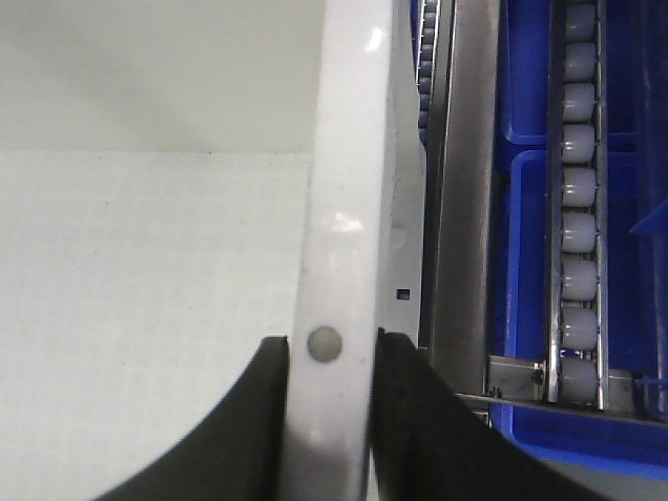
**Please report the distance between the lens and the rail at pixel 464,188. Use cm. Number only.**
37.7

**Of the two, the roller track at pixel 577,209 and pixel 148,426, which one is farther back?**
roller track at pixel 577,209

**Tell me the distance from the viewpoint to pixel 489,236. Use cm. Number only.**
37.6

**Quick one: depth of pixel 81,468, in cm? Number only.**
32.0

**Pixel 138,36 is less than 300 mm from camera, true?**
Yes

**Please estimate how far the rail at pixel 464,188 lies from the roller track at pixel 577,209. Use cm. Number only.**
8.5

